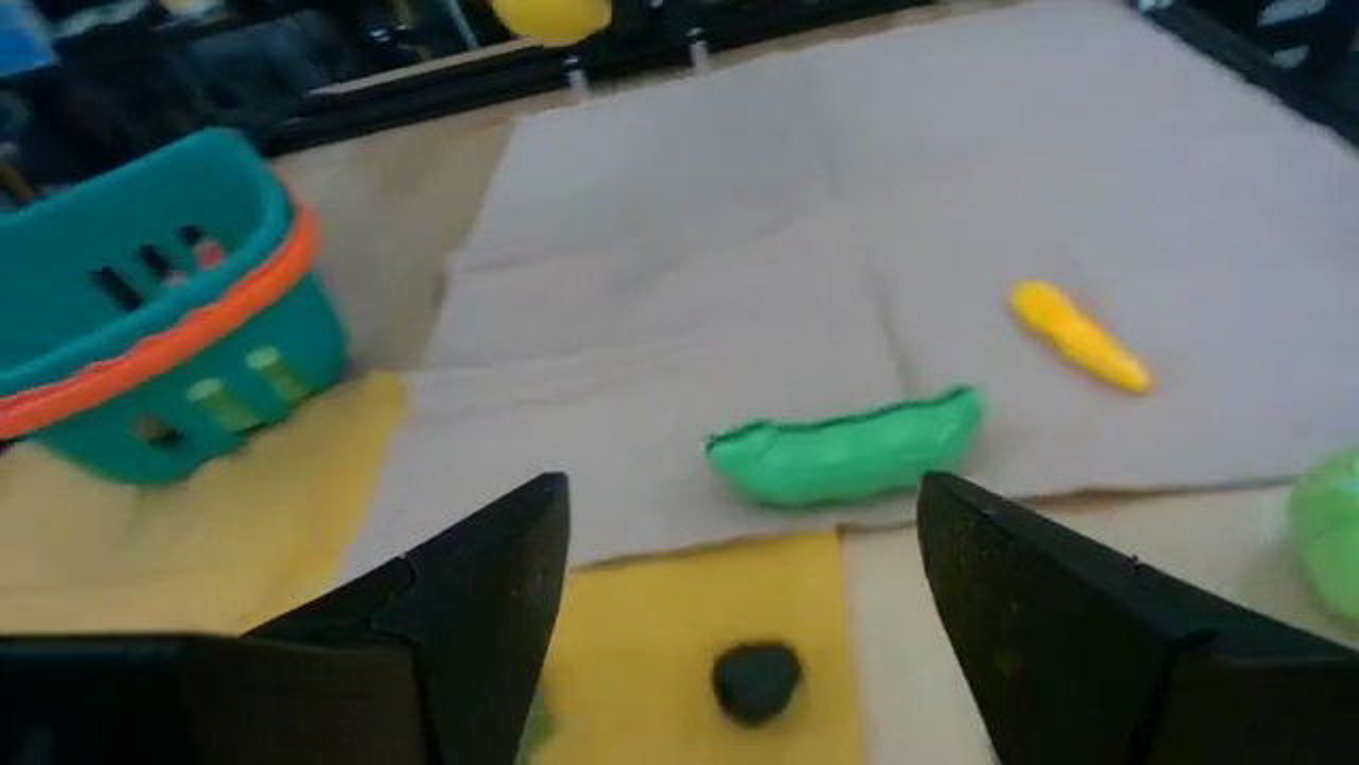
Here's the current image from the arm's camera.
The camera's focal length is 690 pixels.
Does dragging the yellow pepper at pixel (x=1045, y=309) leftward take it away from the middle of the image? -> no
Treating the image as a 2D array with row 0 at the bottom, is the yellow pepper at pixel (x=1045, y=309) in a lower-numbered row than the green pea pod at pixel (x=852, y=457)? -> no
